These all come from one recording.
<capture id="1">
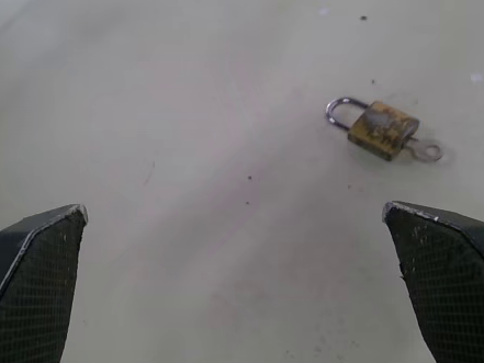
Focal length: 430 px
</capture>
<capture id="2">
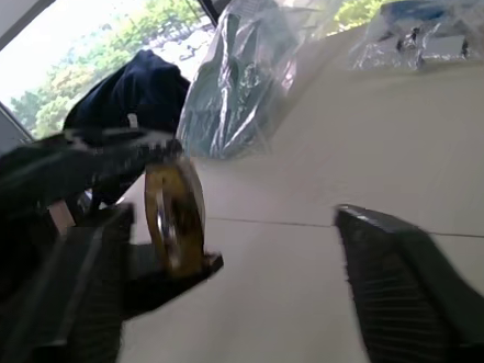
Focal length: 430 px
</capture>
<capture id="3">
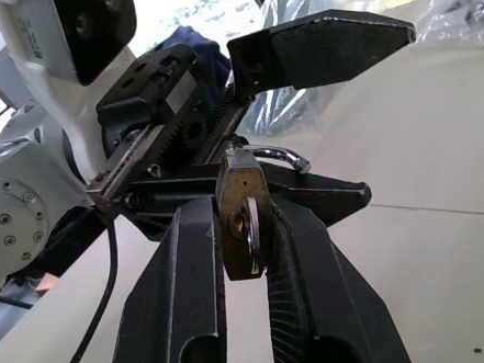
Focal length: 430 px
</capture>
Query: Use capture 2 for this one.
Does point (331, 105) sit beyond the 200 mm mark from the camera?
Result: Yes.
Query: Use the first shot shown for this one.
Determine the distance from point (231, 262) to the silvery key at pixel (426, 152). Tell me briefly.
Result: ~97 mm
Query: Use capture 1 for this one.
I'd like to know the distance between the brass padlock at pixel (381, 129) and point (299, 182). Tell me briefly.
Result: I get 43 mm.
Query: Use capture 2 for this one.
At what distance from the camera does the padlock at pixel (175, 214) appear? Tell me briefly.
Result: About 124 mm from the camera.
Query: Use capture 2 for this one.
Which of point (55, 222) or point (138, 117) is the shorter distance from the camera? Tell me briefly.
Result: That would be point (55, 222).
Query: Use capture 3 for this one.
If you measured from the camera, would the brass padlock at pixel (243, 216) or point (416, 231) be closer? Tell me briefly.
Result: The closer one is the brass padlock at pixel (243, 216).
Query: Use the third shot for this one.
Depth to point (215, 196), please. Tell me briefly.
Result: Looks like 98 mm.
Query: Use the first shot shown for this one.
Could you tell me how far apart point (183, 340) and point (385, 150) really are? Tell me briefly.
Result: About 117 mm, straight-line.
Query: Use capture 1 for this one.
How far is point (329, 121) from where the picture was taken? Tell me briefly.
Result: Around 213 mm.
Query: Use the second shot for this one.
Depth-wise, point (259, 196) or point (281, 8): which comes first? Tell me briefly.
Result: Going with point (259, 196).
